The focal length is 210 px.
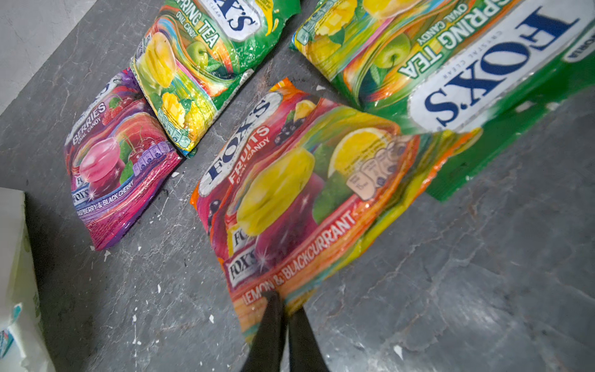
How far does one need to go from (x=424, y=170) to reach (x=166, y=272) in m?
0.216

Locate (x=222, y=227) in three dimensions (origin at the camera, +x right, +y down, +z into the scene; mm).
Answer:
(-37, 23, 125)

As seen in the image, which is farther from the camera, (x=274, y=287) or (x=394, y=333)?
(x=394, y=333)

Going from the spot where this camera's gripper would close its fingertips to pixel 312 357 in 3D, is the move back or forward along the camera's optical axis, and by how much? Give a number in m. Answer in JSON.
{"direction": "back", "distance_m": 0.035}

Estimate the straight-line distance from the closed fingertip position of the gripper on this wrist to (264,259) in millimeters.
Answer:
20

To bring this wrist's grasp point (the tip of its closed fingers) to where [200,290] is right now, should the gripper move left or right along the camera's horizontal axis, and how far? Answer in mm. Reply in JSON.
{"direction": "left", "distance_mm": 71}

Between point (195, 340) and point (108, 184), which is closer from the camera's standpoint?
point (195, 340)

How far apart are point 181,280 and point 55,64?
1.311 ft

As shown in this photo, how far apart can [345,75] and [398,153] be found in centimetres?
8.4

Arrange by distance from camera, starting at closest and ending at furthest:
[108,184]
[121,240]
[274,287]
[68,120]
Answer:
[274,287], [108,184], [121,240], [68,120]

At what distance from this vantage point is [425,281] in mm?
133

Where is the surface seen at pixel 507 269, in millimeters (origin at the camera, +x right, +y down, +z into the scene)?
(130, 45, 122)

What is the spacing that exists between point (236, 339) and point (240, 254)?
0.096 metres

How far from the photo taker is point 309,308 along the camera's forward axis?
151 mm

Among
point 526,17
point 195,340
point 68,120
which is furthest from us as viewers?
point 68,120

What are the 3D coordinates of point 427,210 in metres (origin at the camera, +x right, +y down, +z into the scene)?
(0.096, 0.016, 0.139)

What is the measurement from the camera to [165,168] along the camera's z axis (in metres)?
0.186

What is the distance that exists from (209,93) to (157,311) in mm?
188

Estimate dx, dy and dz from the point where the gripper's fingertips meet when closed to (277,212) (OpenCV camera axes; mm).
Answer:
(-2, -38, 7)

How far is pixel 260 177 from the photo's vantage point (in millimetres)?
117

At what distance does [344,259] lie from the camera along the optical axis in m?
0.083

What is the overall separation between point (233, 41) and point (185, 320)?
222 millimetres

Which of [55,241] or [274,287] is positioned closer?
[274,287]

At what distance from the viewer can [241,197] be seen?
0.122 meters

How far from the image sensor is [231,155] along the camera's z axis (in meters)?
0.154

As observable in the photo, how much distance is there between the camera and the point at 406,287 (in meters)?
0.135

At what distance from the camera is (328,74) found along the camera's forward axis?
0.158m
